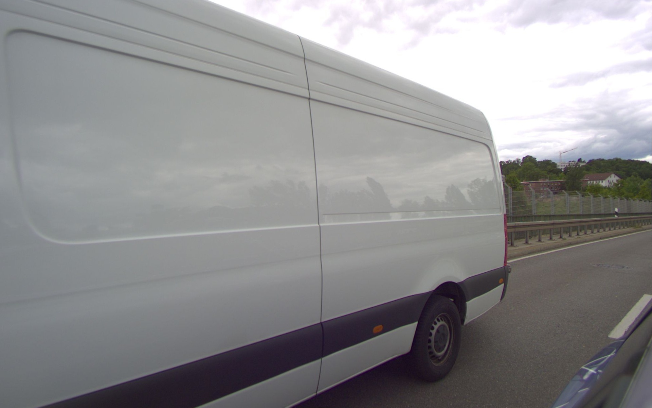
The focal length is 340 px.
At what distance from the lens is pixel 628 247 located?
12.4m

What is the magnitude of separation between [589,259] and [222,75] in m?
11.3

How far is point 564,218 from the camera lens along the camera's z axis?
55.9 feet

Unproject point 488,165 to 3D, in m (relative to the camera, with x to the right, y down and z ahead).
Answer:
(1.82, -0.36, 3.68)

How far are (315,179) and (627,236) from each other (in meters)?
22.6

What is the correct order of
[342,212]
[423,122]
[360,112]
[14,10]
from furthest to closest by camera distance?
[423,122] > [360,112] > [342,212] > [14,10]

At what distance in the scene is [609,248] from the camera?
1213cm

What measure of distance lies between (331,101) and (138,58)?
118 centimetres

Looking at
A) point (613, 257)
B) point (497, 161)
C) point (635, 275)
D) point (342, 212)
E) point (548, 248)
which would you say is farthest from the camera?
point (548, 248)

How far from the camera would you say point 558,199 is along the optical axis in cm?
1724

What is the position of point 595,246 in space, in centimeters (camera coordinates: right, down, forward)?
(1030, 167, 1266)

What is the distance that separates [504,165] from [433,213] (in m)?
1.66

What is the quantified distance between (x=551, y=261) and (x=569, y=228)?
10.6 m

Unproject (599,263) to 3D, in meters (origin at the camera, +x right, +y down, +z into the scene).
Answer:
(7.22, 1.59, 8.77)

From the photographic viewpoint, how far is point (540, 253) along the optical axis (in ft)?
34.7

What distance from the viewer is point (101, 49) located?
4.70ft

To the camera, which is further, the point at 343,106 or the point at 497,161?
the point at 497,161

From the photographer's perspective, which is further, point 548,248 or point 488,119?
point 548,248

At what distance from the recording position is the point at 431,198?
9.53ft

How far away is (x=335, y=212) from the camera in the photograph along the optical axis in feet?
7.18

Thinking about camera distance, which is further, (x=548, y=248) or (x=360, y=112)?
(x=548, y=248)

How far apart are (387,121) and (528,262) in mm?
8173

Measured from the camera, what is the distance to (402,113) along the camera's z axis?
2.77 meters
